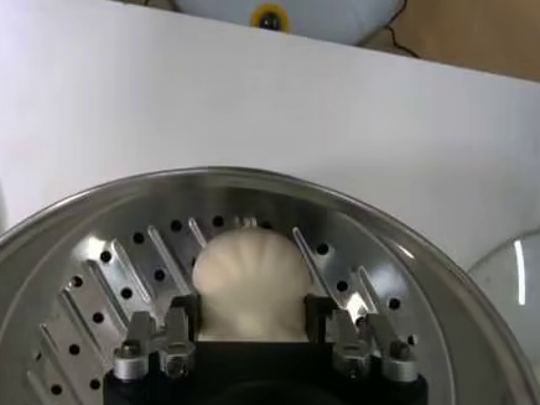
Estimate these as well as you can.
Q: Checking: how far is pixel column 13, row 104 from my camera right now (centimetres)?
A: The camera is 35.7 centimetres from pixel column 13, row 104.
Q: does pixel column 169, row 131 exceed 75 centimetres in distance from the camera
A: no
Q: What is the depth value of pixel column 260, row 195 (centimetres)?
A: Depth: 23.6 centimetres.
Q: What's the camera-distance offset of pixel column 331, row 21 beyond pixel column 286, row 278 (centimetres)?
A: Looks like 63.2 centimetres.
